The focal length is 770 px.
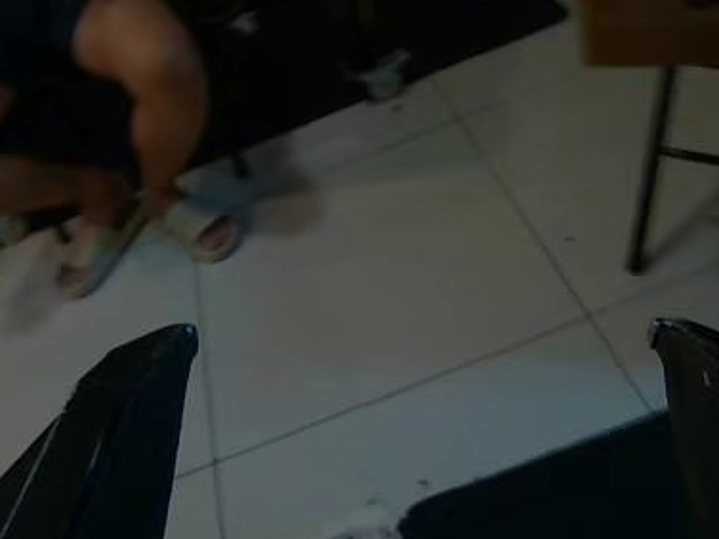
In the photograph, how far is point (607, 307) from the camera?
107.4cm

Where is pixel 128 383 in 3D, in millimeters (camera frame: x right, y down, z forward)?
(-26, 13, 90)

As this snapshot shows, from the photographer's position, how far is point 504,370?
1053mm

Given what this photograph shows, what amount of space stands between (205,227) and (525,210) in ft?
1.843

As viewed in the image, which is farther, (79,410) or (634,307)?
(634,307)

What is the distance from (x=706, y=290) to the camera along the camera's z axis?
104.5 centimetres

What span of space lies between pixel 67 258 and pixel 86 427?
1.473 metres

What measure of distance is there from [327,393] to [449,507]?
0.258m

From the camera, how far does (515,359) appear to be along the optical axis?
106.0cm

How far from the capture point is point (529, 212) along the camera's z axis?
1252 millimetres

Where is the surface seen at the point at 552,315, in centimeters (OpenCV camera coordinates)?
(27.0, 6.2, 109.5)

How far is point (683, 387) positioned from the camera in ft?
0.355

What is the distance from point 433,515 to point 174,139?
702mm

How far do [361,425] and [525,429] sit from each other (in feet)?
0.720

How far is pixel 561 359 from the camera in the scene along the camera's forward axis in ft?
3.405

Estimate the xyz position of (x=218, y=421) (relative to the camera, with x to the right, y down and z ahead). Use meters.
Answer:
(-0.203, 0.218, 1.140)

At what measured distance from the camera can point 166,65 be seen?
3.610 feet

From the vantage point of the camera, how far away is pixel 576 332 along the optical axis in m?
1.061
